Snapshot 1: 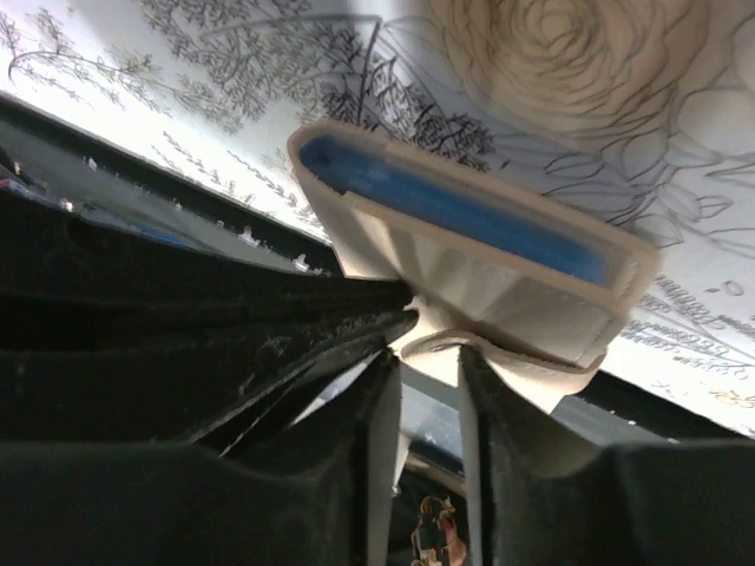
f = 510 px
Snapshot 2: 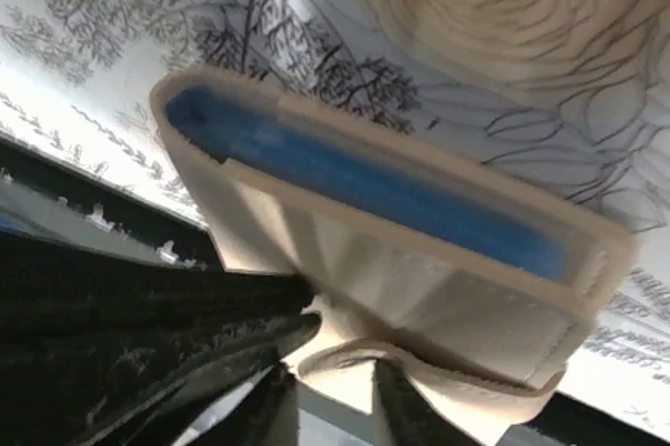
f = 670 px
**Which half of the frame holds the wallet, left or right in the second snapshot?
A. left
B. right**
B

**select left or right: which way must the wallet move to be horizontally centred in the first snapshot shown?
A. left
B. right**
A

